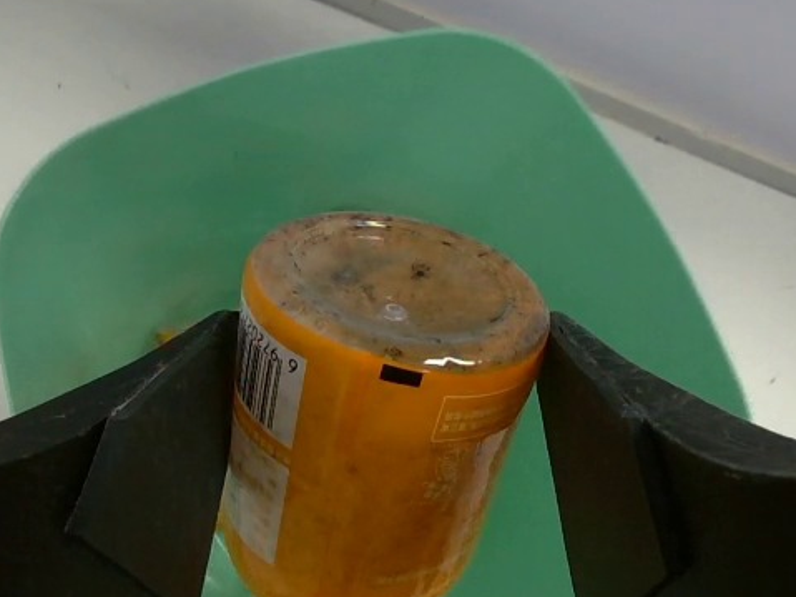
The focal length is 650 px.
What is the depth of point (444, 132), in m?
0.280
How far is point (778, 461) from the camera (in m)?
0.063
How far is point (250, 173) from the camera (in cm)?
27.4
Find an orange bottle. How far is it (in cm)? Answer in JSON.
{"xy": [378, 394], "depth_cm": 10.9}
